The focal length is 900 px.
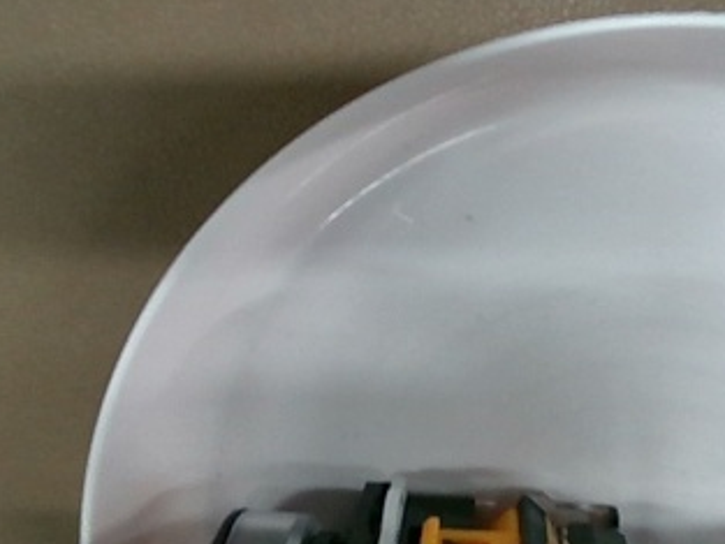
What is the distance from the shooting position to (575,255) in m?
0.142

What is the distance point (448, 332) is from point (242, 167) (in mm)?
44

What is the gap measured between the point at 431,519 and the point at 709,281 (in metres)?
0.059

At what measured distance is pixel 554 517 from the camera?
150mm

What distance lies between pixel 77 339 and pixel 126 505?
0.031 metres

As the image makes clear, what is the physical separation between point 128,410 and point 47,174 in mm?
43

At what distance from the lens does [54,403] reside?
0.169 metres

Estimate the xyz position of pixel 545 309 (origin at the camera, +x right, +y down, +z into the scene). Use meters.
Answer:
(0.030, 0.006, 0.145)

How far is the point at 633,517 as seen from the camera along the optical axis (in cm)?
15.2

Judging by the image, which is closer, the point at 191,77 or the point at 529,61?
the point at 529,61

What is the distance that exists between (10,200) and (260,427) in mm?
58

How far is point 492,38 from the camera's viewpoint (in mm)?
140

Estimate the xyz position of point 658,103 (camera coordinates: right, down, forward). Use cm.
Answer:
(4.5, -2.6, 13.2)

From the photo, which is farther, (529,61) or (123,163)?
(123,163)

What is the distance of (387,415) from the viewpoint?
0.154 metres

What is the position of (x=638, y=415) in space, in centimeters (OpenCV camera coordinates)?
(4.6, 2.4, 14.7)

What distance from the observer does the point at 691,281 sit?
140mm

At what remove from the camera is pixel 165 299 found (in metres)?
0.140

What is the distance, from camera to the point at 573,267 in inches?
5.60
